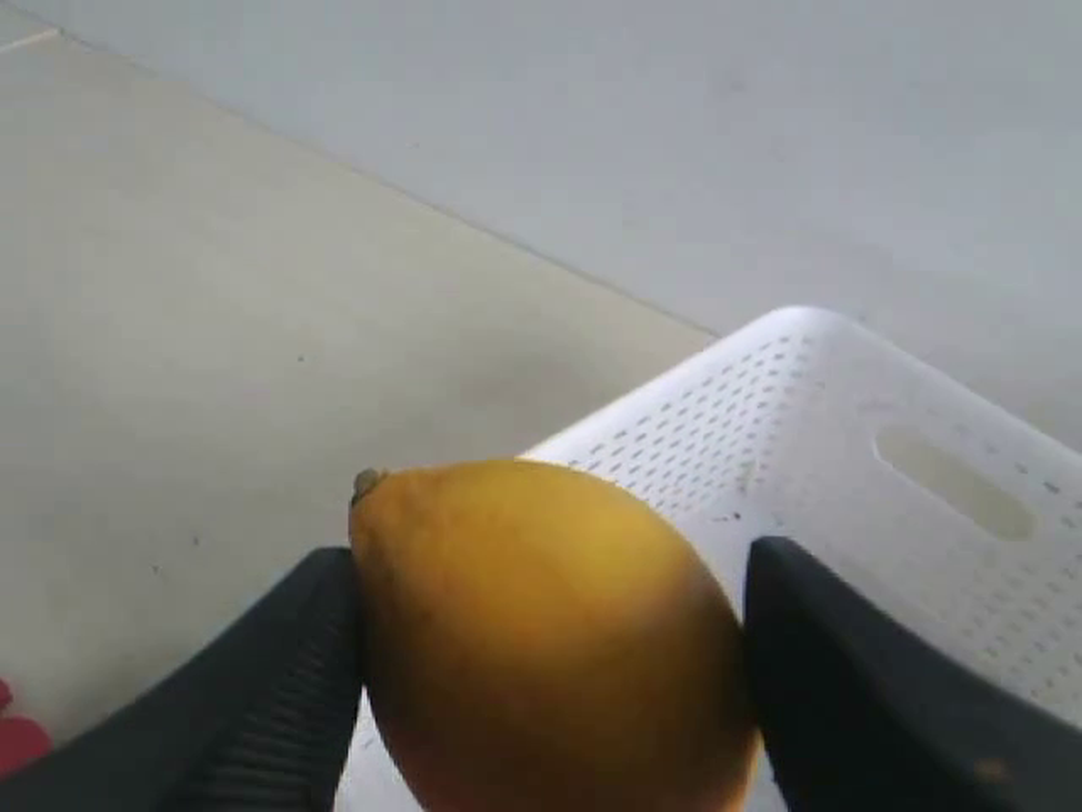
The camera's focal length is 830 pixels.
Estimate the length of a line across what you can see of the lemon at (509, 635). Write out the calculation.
True size ≈ 5.0 cm
Edges: (364, 635), (739, 635)
Size in the image = 739 − 364 = 375 px
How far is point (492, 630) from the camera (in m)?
0.098
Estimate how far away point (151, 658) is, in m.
0.274
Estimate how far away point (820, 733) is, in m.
0.091
